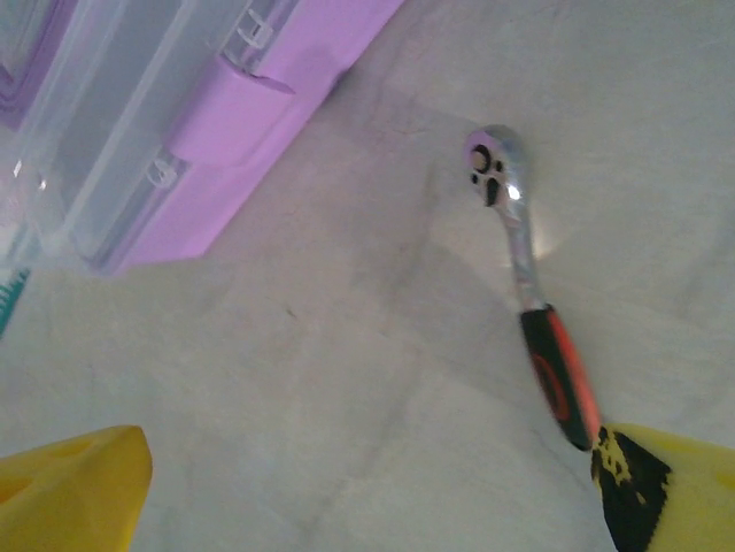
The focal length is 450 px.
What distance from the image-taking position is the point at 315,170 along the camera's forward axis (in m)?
0.27

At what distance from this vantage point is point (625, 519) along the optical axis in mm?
83

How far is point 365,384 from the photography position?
0.858ft

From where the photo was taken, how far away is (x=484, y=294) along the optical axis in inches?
8.80

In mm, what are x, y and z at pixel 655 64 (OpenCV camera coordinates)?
(119, -86, 181)

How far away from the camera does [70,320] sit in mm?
408

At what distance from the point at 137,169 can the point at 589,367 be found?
8.98 inches

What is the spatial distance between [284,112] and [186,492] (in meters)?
0.30

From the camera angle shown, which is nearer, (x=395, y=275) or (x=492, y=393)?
(x=492, y=393)

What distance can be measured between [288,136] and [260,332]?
0.413 feet

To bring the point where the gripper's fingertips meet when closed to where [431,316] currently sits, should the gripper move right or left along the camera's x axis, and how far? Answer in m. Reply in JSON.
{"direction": "right", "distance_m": 0.035}

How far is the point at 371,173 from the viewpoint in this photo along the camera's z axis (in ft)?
0.81

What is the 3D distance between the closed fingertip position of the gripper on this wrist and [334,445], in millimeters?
196

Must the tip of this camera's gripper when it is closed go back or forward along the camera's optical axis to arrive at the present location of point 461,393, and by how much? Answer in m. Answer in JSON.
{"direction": "forward", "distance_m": 0.141}

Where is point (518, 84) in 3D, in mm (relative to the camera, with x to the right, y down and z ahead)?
(72, -89, 207)

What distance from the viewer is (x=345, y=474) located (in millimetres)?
274

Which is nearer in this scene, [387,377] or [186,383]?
[387,377]

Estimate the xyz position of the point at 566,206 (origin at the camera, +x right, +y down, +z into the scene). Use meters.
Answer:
(0.092, -0.032, 0.202)

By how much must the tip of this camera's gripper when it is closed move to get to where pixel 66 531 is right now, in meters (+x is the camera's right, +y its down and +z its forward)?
(-0.047, 0.004, -0.024)

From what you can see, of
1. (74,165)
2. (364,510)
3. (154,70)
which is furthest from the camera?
(364,510)

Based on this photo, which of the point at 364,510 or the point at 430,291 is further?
the point at 364,510

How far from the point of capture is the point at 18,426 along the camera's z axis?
0.48 meters

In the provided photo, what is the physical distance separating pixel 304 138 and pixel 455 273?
4.72 inches

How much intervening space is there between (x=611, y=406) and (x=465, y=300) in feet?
0.26

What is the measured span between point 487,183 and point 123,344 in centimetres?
32.2

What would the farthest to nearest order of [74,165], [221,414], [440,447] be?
[221,414] → [440,447] → [74,165]

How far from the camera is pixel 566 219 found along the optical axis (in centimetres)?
20.2
